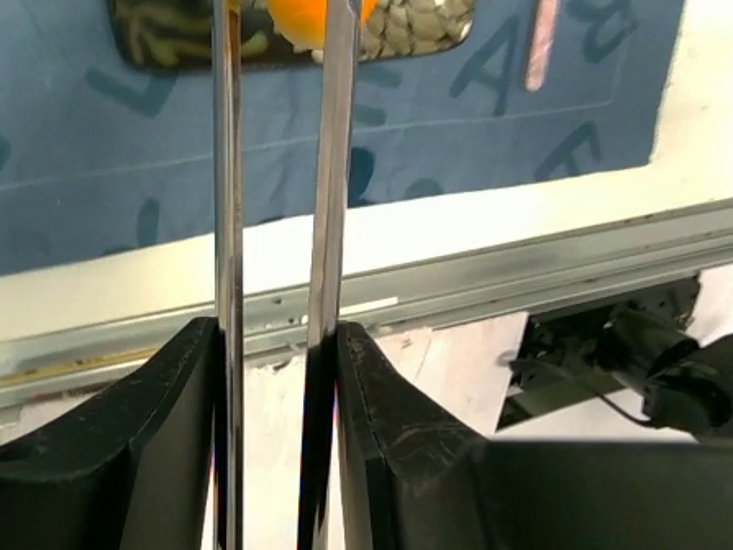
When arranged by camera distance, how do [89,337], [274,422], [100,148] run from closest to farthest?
[100,148] → [89,337] → [274,422]

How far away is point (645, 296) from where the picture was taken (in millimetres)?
588

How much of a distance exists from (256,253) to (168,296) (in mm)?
57

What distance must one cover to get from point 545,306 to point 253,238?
26.3cm

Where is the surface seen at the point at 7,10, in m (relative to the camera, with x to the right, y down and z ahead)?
(-0.152, -0.112, 0.256)

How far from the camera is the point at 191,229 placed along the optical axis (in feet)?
1.127

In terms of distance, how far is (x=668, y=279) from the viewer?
59.8 cm

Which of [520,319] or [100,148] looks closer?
[100,148]

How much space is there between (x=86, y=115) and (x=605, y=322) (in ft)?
1.487

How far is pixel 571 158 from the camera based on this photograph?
46.9 centimetres

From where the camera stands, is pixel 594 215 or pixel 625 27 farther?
pixel 594 215

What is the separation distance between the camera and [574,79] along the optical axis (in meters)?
0.438

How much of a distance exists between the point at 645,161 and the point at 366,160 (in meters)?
0.249

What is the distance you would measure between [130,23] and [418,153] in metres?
0.190

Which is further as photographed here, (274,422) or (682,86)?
(682,86)

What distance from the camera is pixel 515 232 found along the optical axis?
1.570 feet

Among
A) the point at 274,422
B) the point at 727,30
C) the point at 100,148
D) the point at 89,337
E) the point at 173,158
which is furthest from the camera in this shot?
the point at 727,30

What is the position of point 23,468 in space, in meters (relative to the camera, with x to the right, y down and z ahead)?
(-0.034, 0.019, 0.061)

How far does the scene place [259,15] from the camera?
0.301 metres

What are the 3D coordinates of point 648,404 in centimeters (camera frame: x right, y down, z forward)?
(21.6, 9.9, 51.9)

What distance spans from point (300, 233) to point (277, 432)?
0.148 metres

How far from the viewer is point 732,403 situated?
465 millimetres

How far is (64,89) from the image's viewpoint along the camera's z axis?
0.280m
